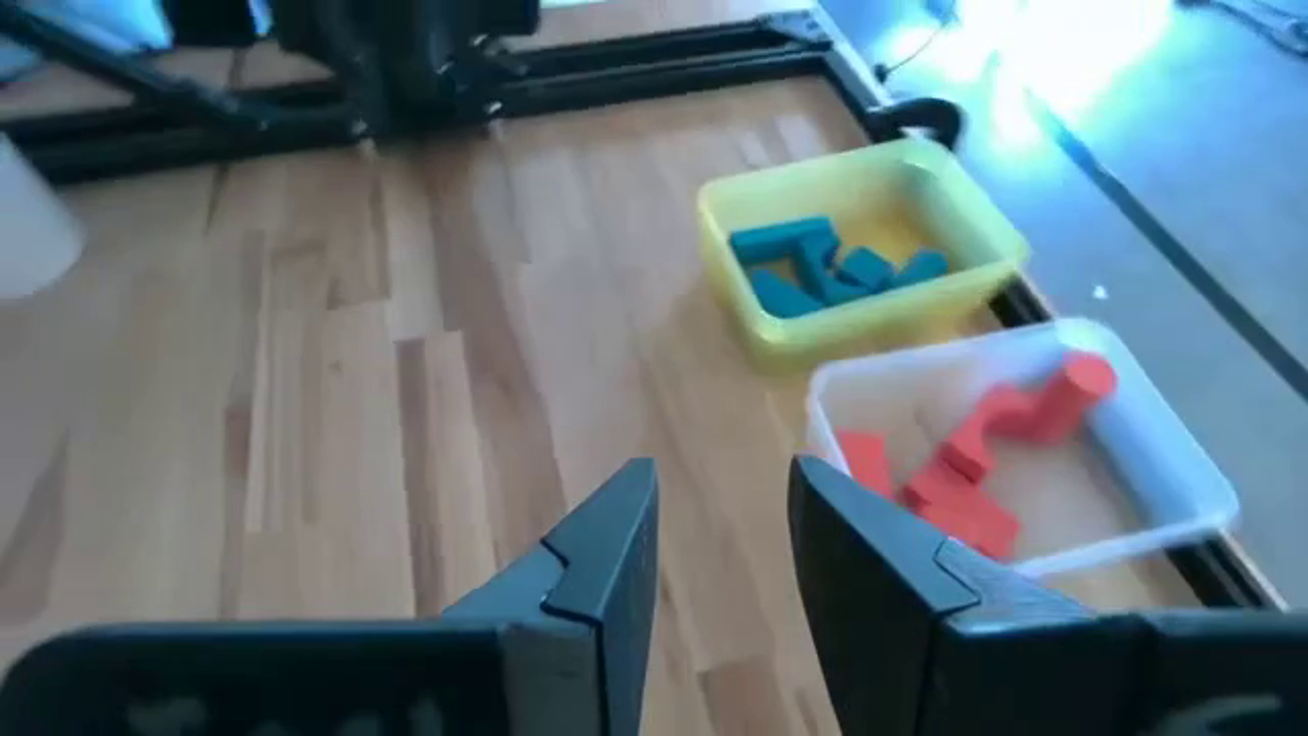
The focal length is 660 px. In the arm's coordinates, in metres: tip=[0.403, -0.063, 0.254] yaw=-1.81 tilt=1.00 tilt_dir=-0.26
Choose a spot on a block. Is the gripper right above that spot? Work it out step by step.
Block: pixel (783, 299)
Where the gripper would land: (672, 727)
Error right in the image: about 0.072 m
Error up in the image: about 0.244 m
Image right, in the arm's axes = (cos(yaw), sin(yaw)) = (cos(-1.81), sin(-1.81)) = (-0.237, -0.972)
Image up, in the arm's axes = (-sin(yaw), cos(yaw)) = (0.972, -0.237)
Move = error right * image right + error up * image up = 0.072 * (-0.237, -0.972) + 0.244 * (0.972, -0.237) = (0.220, -0.128) m
Target = tip + move = (0.403, -0.063) + (0.220, -0.128) = (0.623, -0.191) m
Length of the move = sqrt(0.220^2 + (-0.128)^2) = 0.255 m
Lined up (within 0.02 m)? 0.255 >= 0.02, so no
